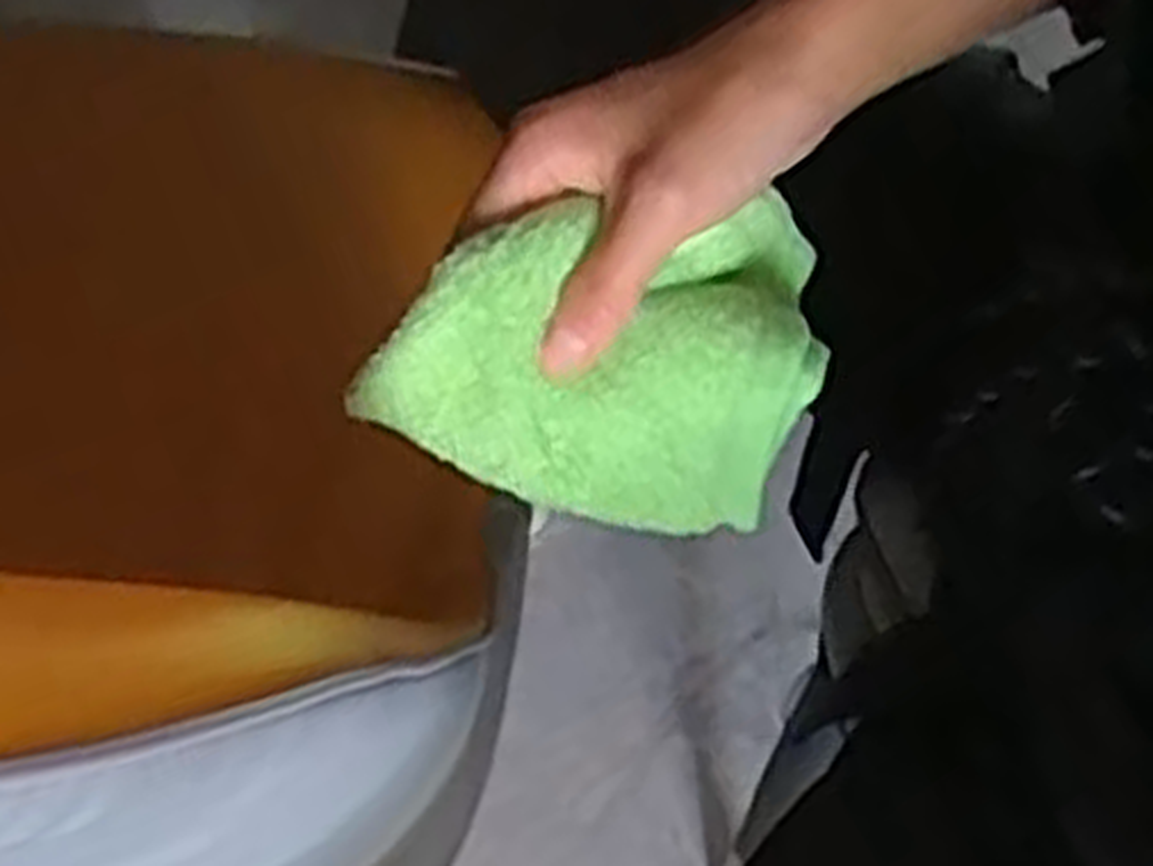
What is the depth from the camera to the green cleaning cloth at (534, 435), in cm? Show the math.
Opposite edges: (352, 378), (825, 378)
True size across the view ≈ 14.0 cm
Apparent size = 825 - 352 = 473 px
Focal length ≈ 1600 px
Distance = focal length * true size / apparent size = 1600 * 14.0 / 473 = 47.4 cm
